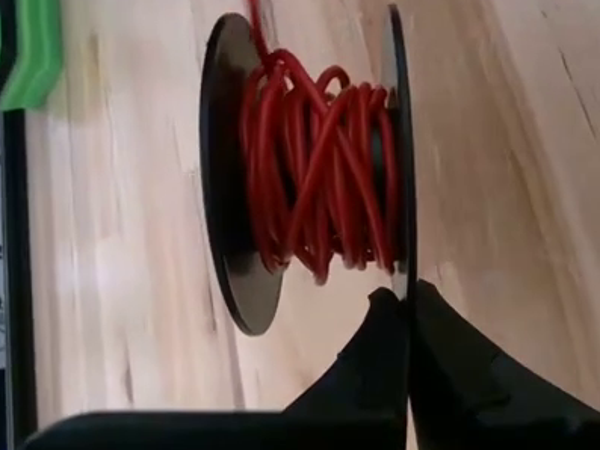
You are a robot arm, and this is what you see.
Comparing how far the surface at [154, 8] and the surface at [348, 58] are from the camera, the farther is the surface at [154, 8].
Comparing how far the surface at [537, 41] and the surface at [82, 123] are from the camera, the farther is the surface at [82, 123].
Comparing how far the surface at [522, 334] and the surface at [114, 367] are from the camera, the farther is the surface at [114, 367].
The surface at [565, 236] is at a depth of 13 cm.
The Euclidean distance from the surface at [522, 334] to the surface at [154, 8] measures 33 cm.
